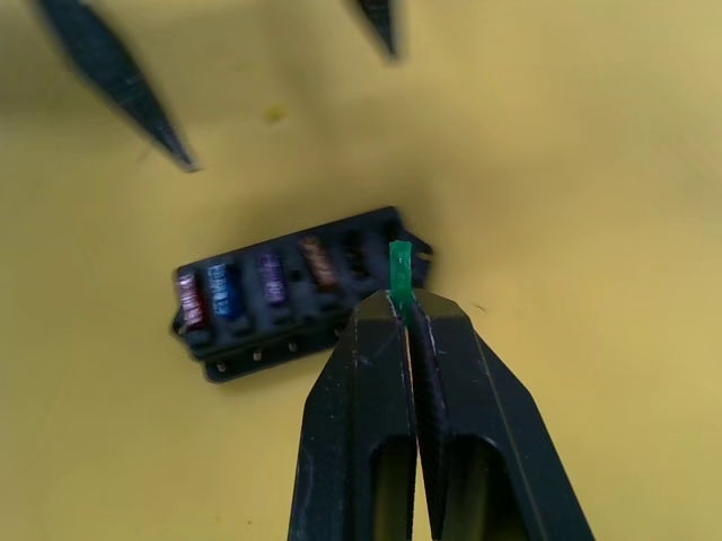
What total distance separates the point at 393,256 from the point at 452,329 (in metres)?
0.028

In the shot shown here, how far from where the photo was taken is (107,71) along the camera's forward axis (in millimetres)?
127

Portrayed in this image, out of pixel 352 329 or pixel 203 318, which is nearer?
pixel 352 329

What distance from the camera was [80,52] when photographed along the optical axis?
0.128m

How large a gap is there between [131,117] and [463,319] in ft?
0.368

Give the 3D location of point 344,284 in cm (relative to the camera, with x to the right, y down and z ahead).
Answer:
(-0.6, 0.6, 16.1)

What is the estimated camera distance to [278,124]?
20.6cm

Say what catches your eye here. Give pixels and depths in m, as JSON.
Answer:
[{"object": "green fuse", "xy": [401, 272], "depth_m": 0.095}]

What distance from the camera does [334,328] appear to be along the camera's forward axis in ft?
0.543

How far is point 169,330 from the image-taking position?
0.579ft

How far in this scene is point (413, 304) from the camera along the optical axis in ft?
0.276

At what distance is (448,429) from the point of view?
2.39 inches

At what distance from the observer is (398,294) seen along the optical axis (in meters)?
0.091

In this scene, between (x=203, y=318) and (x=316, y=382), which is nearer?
(x=316, y=382)

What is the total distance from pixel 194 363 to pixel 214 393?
1.5 cm

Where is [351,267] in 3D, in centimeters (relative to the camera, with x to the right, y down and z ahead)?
(-0.4, -0.1, 16.4)

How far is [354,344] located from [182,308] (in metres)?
0.112
